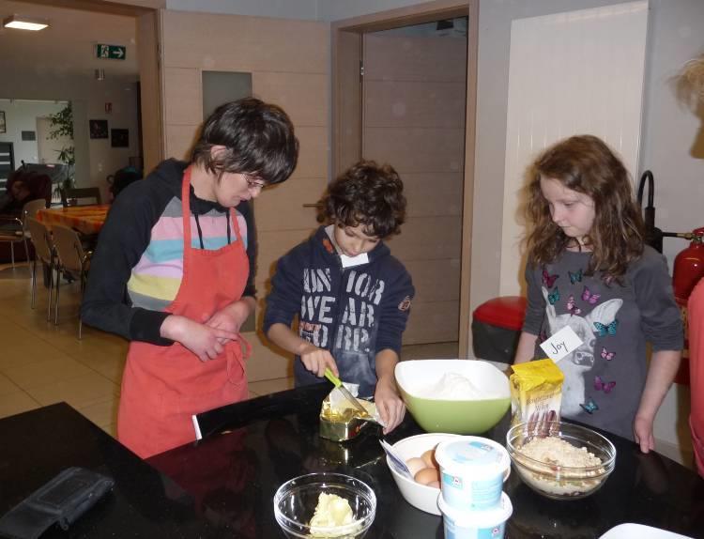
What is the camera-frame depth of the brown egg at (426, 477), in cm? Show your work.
Edges: (414, 477), (439, 477)
Physical size across the line of sight ≈ 3.9 cm
Size in pixels = 439 - 414 = 25 px
Focal length ≈ 660 px
Depth = focal length · physical size / size in pixels = 660 · 3.9 / 25 = 103.0 cm
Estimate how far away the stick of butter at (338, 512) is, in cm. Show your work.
Edges: (309, 523), (361, 523)
Physical size across the line of sight ≈ 7.2 cm
Size in pixels = 361 - 309 = 52 px
Depth = focal length · physical size / size in pixels = 660 · 7.2 / 52 = 91.4 cm
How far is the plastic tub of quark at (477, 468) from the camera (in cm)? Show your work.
Edges: (435, 460), (510, 460)
Physical size across the line of sight ≈ 8.9 cm
Size in pixels = 510 - 435 = 75 px
Depth = focal length · physical size / size in pixels = 660 · 8.9 / 75 = 78.3 cm
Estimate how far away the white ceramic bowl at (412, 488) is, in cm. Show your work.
Edges: (428, 433), (428, 513)
Physical size across the line of sight ≈ 12.2 cm
Size in pixels = 513 - 433 = 80 px
Depth = focal length · physical size / size in pixels = 660 · 12.2 / 80 = 100.6 cm
